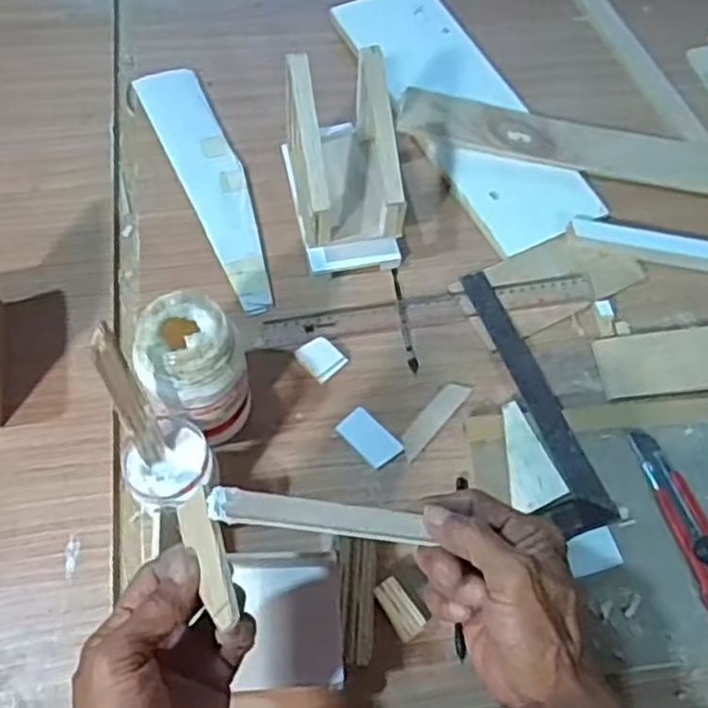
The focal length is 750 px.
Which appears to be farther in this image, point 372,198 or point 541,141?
point 541,141

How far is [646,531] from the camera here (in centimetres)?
58.1

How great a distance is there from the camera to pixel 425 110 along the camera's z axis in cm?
75.5

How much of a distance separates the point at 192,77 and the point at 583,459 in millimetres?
552

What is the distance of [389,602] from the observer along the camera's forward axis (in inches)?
21.84

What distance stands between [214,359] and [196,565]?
173 millimetres

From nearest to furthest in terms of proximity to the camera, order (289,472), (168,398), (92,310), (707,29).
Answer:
(168,398), (289,472), (92,310), (707,29)

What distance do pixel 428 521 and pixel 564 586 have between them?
0.249ft

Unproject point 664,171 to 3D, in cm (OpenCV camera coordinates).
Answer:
(31.4, -18.4, 76.2)

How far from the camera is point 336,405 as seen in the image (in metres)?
0.638

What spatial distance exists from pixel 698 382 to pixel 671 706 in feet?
0.884

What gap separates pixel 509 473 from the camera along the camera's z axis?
23.66 inches

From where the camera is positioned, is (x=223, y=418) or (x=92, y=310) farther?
(x=92, y=310)

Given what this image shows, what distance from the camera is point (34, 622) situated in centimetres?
54.3

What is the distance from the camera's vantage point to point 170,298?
52.7 cm

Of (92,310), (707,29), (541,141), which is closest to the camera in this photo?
(92,310)

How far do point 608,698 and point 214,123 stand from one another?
0.631 metres

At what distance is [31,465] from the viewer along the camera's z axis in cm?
59.9

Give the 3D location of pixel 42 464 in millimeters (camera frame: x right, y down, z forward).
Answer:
(-252, 90, 600)

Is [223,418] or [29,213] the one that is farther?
[29,213]

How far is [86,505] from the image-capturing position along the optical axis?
0.587 meters

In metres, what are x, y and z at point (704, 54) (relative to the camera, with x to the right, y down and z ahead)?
(0.393, -0.335, 0.848)

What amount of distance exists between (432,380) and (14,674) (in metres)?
0.395
